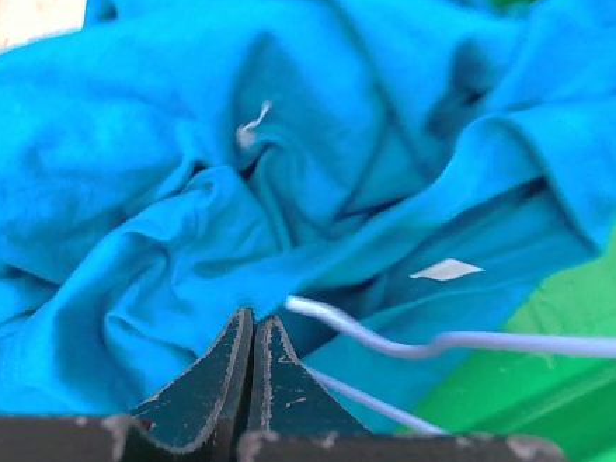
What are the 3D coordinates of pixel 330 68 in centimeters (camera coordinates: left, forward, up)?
(-0.8, 21.3, 6.2)

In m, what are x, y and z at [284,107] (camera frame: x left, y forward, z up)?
(0.010, 0.221, 0.049)

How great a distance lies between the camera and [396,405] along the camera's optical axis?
0.890ft

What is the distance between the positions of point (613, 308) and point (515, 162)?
0.427 feet

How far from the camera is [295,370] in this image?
0.329ft

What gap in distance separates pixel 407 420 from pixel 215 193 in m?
0.151

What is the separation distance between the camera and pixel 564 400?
11.84 inches

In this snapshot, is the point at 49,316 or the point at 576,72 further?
the point at 576,72

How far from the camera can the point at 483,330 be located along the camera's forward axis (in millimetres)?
289

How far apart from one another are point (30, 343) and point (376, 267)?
144mm

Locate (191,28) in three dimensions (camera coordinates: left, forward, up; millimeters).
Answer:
(42, 201, 73)

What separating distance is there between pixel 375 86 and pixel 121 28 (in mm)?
99

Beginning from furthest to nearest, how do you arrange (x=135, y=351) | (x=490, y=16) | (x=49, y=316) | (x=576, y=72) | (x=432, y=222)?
(x=576, y=72) > (x=490, y=16) > (x=432, y=222) > (x=135, y=351) > (x=49, y=316)

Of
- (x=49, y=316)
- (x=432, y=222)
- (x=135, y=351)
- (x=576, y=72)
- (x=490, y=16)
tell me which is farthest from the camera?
(x=576, y=72)

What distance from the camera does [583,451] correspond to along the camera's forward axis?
0.826 ft

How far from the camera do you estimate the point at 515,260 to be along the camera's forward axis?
0.289 meters

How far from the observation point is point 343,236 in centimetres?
24.8

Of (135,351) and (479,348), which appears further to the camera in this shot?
(479,348)

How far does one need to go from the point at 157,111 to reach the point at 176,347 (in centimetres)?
9.3

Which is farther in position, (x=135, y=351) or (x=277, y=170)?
(x=277, y=170)

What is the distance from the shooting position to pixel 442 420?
0.292m

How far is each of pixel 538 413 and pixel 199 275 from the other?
0.662ft

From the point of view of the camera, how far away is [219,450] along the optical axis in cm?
3.9
